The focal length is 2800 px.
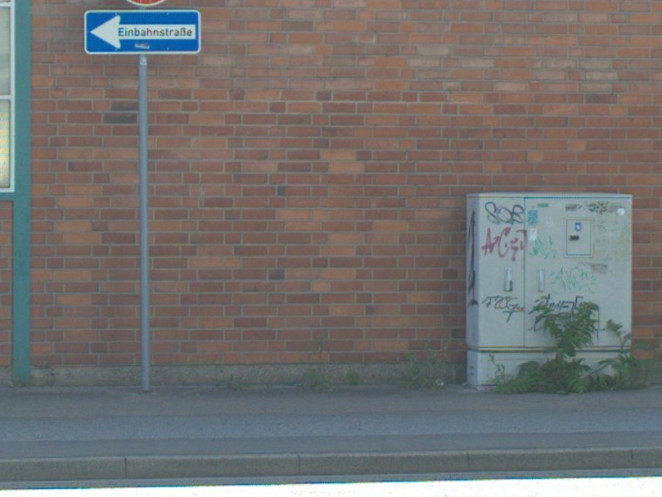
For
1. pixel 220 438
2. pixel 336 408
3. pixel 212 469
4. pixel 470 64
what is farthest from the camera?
pixel 470 64

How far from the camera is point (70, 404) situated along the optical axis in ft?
61.6

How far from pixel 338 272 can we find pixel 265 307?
60 centimetres

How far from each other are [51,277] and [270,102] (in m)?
1.96

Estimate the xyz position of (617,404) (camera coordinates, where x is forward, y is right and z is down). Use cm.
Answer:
(1909, 195, 105)

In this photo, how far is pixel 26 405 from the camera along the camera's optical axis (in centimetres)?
1871

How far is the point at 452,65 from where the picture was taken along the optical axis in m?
20.0

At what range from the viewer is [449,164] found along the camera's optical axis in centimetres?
2003

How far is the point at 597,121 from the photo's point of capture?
20214 mm

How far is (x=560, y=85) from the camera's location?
794 inches

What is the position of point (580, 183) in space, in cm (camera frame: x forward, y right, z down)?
(2017, 179, -46)

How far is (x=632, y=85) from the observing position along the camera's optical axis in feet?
66.4

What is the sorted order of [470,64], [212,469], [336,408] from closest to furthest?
[212,469] < [336,408] < [470,64]

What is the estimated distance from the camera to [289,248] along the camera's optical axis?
19835 millimetres

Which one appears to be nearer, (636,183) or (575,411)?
(575,411)

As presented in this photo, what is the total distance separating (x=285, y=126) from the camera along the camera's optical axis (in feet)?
64.8

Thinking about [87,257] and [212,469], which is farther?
[87,257]

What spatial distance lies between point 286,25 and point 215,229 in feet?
4.95

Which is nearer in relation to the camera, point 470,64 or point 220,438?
point 220,438

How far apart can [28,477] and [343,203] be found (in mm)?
4766

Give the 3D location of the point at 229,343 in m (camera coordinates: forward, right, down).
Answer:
(19.78, -0.72, 0.67)

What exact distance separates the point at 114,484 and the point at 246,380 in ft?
13.4

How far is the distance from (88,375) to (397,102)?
2.91 m
